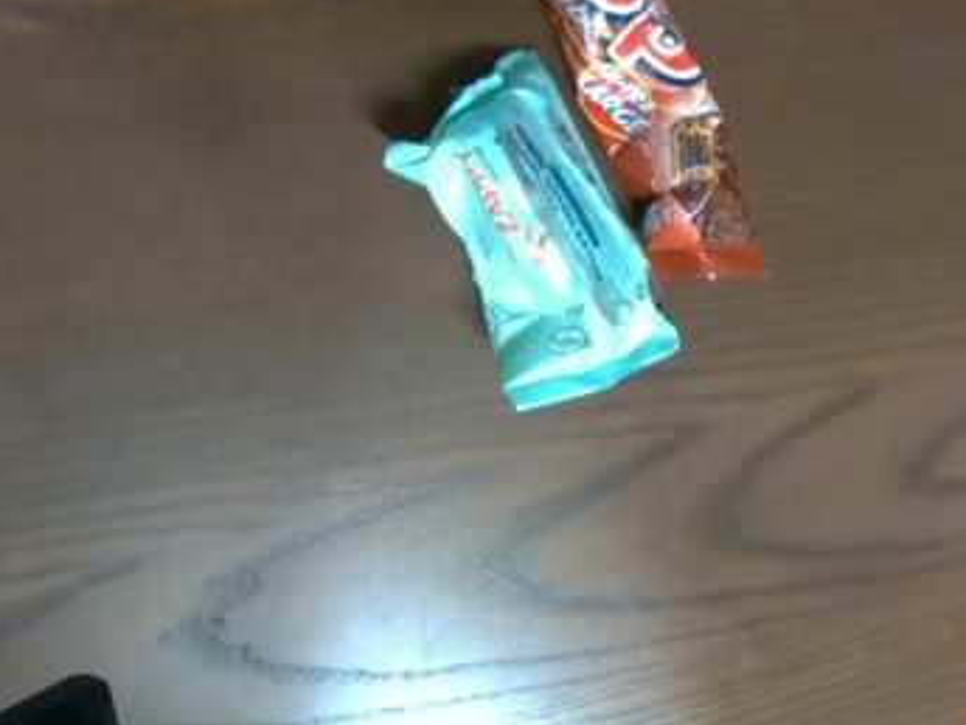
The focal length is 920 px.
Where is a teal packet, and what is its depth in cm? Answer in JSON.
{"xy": [504, 167], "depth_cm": 30.2}
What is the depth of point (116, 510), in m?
0.32
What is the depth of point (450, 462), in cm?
35.3
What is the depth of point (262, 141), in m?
0.32
